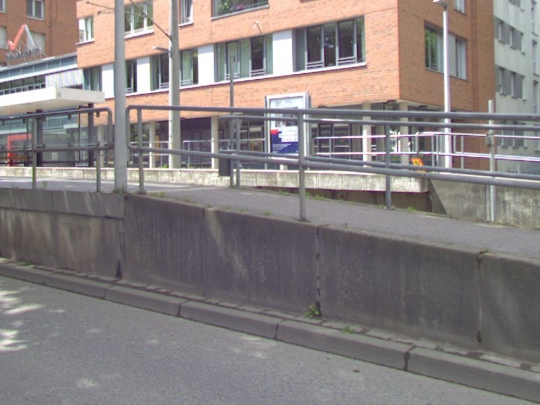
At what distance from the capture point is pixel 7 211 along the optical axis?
7.34m

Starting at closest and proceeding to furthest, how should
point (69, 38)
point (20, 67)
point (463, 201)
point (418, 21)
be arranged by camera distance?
point (463, 201)
point (418, 21)
point (20, 67)
point (69, 38)

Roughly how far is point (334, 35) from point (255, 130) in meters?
5.21

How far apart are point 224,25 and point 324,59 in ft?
16.8

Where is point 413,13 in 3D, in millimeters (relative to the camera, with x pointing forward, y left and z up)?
(22334, -5276, 6809)

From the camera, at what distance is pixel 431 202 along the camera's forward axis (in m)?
13.3

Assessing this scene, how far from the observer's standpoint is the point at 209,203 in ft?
19.0

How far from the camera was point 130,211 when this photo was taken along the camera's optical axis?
19.8 feet

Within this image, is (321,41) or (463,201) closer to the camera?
(463,201)

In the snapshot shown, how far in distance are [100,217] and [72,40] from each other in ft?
152

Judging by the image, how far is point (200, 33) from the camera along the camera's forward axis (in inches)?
1035

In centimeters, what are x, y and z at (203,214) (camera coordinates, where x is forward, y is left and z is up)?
(542, 62, -10)

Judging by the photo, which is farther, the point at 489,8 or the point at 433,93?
the point at 489,8

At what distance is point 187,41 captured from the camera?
26.6 m

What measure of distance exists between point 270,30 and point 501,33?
1893 cm

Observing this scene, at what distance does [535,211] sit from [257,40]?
1595 cm

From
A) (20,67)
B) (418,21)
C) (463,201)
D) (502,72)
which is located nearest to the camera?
(463,201)

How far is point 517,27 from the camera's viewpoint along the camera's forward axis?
39.4m

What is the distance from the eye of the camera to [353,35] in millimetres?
22402

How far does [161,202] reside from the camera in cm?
578

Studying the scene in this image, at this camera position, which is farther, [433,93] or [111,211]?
[433,93]

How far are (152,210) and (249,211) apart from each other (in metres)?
1.09

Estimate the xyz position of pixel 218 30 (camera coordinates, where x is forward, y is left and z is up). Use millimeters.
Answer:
(25666, 2268, 7361)
